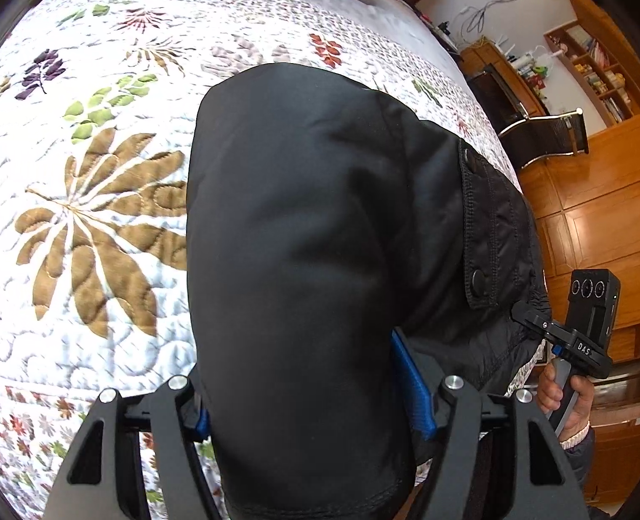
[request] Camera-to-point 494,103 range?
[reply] 105.2 cm
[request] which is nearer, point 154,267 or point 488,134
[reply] Point 154,267
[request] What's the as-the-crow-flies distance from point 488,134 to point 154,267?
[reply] 85.0 cm
